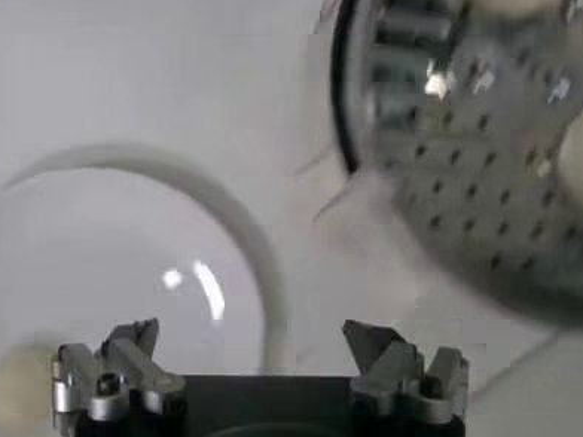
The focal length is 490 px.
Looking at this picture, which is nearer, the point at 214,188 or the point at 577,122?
the point at 577,122

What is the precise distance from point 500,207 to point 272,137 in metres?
0.21

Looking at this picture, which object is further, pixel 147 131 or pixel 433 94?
pixel 147 131

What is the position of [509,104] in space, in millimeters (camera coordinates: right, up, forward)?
(143, 76, 342)

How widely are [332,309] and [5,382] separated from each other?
1.097ft

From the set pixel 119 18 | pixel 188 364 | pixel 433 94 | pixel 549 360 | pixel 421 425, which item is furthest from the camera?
pixel 549 360

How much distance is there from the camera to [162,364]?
480mm

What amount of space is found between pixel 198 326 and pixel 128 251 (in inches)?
3.99

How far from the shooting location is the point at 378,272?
1.658ft

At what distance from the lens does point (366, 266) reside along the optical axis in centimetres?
50.3

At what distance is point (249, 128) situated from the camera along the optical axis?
459 millimetres

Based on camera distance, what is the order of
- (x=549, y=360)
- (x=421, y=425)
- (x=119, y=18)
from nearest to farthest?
(x=421, y=425), (x=119, y=18), (x=549, y=360)

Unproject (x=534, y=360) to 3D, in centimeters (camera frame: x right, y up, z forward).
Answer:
(25.5, -15.1, 55.2)

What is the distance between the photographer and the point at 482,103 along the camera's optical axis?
33.9 centimetres

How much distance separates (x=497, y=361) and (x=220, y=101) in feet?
1.30

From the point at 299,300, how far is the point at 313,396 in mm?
335

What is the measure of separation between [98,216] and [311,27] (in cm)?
26.4

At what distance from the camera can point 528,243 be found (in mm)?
363

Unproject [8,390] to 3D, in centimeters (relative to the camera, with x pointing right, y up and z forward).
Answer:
(-28.0, -17.0, 44.9)

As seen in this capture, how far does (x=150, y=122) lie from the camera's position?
44.2 cm

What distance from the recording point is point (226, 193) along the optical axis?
18.35 inches

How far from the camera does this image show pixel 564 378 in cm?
56.0
